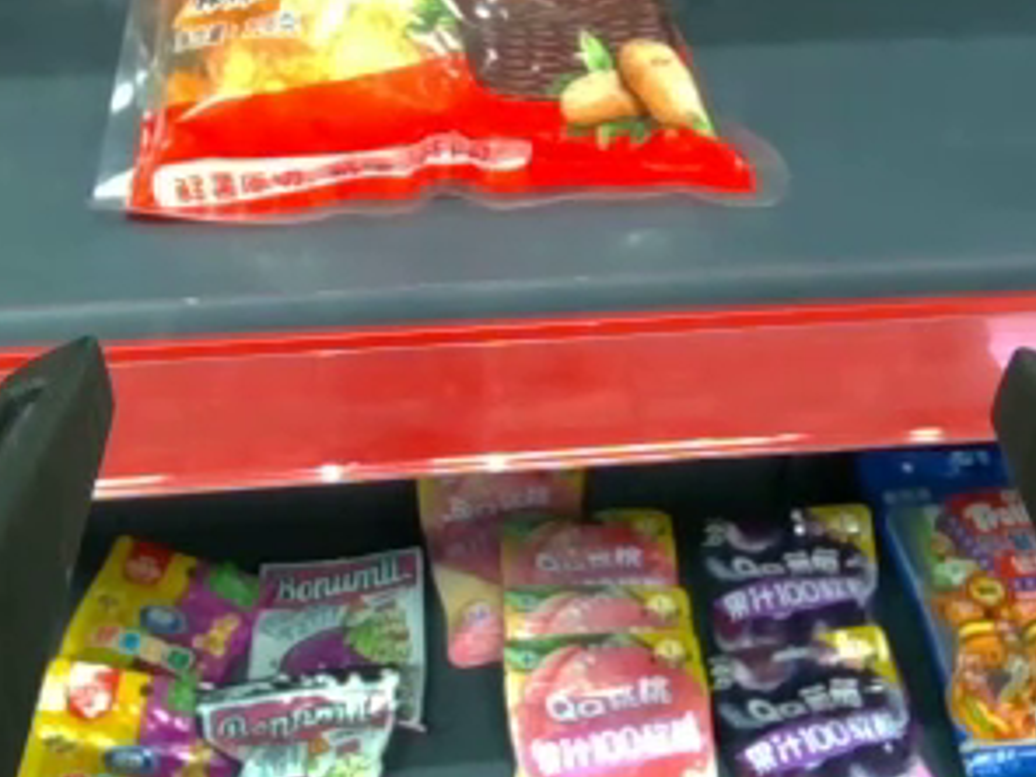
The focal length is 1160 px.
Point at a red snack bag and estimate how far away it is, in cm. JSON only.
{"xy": [400, 33], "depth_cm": 31.2}
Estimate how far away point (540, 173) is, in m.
0.329
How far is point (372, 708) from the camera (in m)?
0.649
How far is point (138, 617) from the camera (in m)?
0.711
